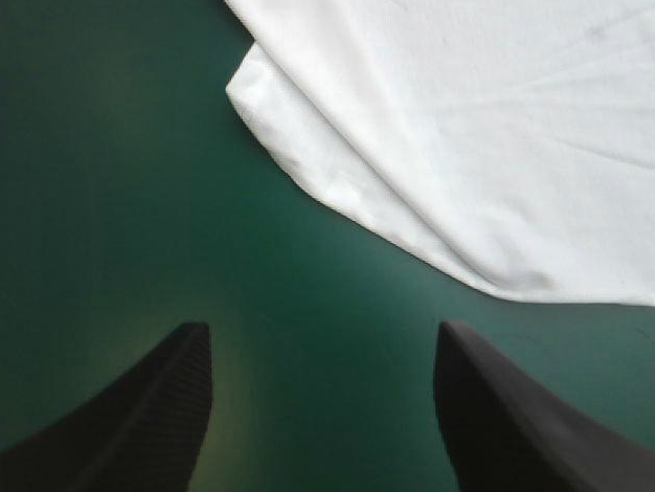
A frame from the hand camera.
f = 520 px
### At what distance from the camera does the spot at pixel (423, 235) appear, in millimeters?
310

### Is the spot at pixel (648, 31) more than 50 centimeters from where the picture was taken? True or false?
False.

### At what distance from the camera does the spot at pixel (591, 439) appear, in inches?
2.9

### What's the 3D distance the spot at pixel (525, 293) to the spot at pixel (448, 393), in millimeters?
208

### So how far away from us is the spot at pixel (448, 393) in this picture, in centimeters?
11.0

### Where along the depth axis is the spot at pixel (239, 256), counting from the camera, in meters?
0.324

